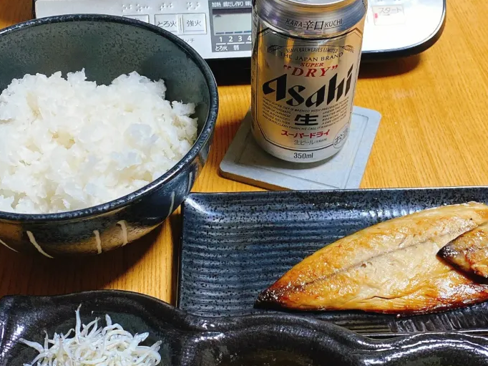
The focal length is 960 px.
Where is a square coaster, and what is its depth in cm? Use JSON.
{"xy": [302, 174], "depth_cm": 63.7}
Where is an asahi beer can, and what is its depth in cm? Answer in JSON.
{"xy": [305, 53], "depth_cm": 56.6}
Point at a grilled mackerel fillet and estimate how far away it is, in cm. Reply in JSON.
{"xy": [388, 268], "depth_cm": 55.3}
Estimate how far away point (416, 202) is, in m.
0.61
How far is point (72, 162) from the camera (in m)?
0.56
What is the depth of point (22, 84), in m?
0.59
